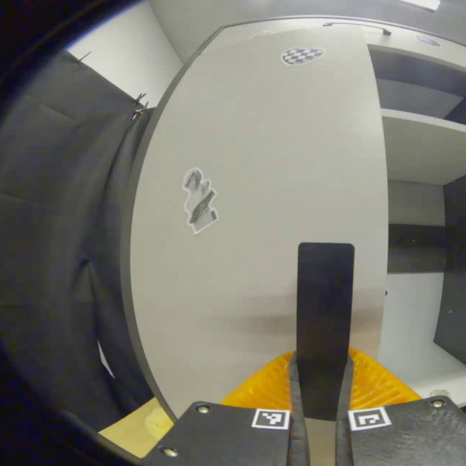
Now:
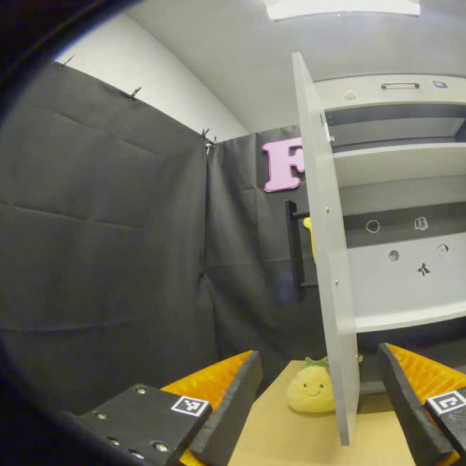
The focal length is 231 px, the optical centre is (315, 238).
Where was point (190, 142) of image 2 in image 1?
[116, 107]
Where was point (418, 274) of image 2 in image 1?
hidden
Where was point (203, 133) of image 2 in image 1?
[138, 98]
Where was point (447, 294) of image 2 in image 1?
hidden
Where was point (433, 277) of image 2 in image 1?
hidden
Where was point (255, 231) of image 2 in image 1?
hidden
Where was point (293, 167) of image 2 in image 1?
hidden
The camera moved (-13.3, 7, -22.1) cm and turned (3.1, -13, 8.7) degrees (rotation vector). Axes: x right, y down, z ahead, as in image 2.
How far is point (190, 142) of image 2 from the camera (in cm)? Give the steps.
In image 1: (116, 107)
Lens distortion: too large to triangulate
Depth ≈ 104.8 cm
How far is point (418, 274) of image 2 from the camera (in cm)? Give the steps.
In image 1: hidden, so can't triangulate
Depth ≈ 63.1 cm
